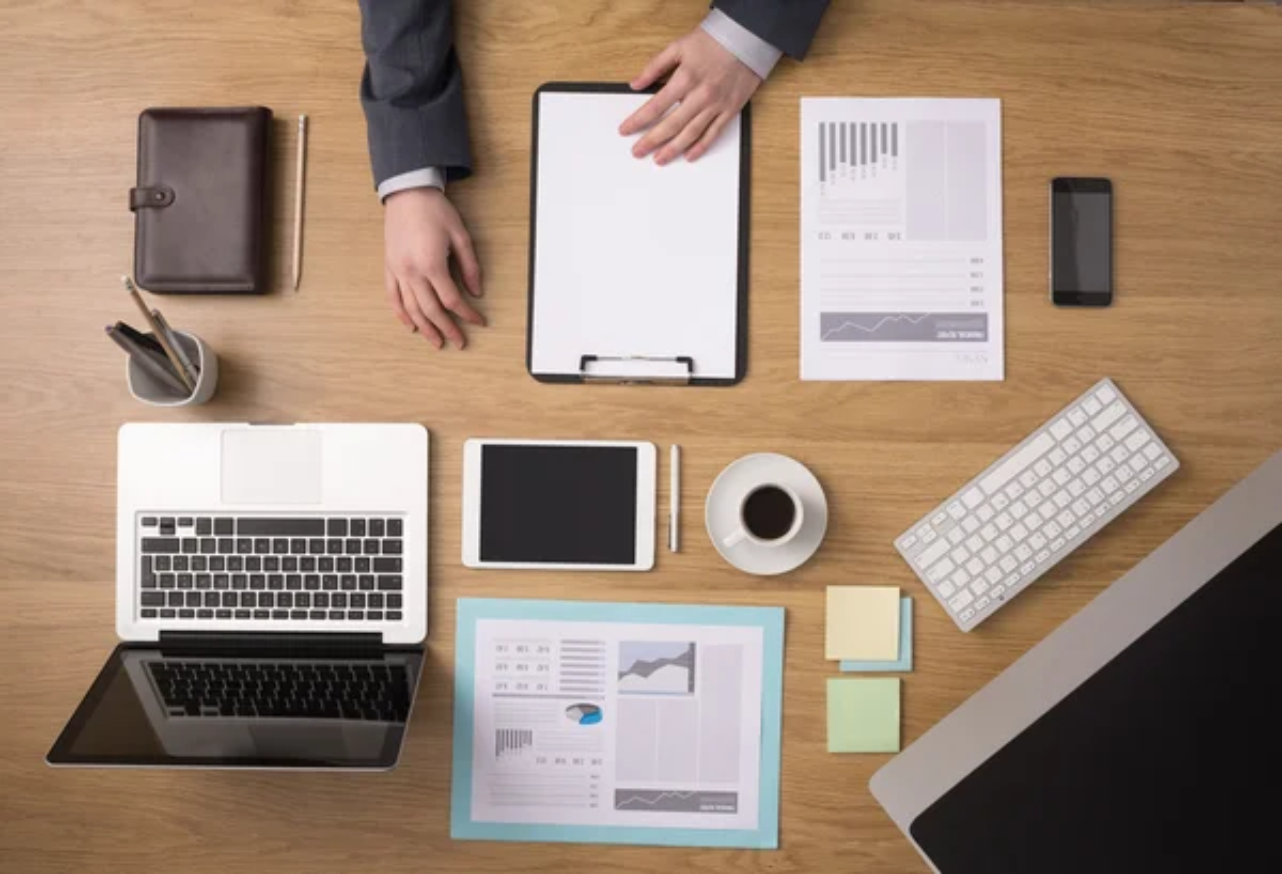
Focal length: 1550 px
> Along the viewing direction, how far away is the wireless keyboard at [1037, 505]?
1.59 m
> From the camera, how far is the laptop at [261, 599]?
1.60 m
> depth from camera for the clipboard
1.62 m
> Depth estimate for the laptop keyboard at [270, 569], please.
1.60 m
